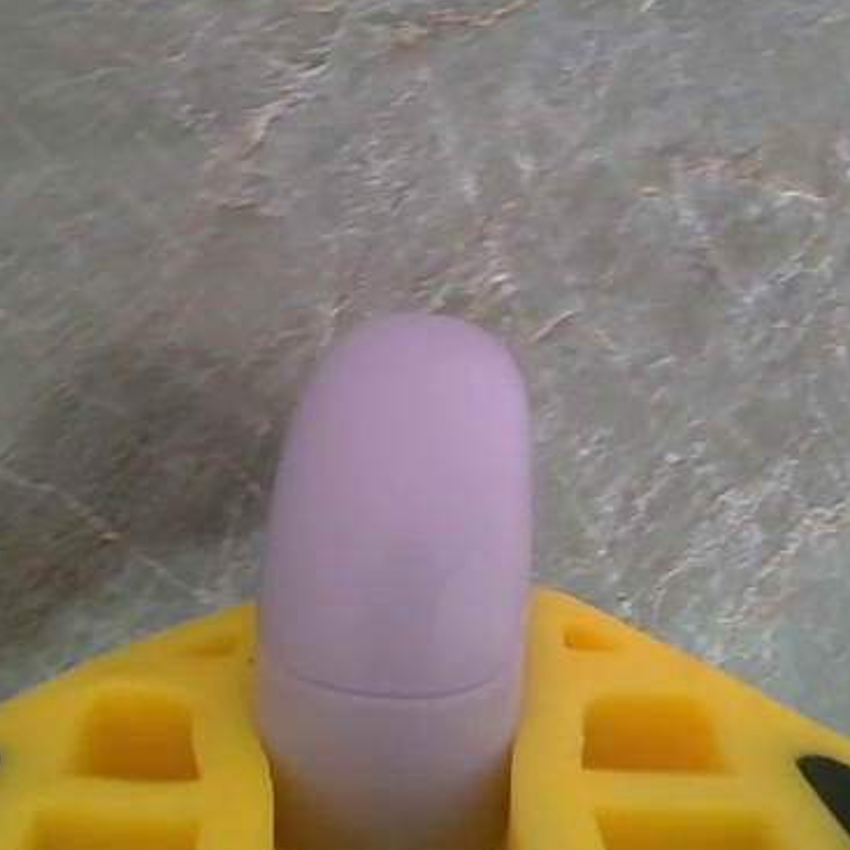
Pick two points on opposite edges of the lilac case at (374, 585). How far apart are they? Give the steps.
Real size ≈ 1.9 cm
Opposite edges: (263, 575), (529, 599)
Size in the image = √((529 - 263)² + (599 - 575)²) = 267 px
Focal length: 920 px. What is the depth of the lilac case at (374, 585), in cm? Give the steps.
Depth = focal length × real size / size in the image = 920 × 1.9 / 267 = 6.5 cm
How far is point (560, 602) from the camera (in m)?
0.08
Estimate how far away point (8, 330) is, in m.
0.10
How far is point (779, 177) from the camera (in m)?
0.18
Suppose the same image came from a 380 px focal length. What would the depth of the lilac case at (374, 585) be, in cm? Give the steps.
Depth = focal length × real size / size in the image = 380 × 1.9 / 267 = 2.7 cm
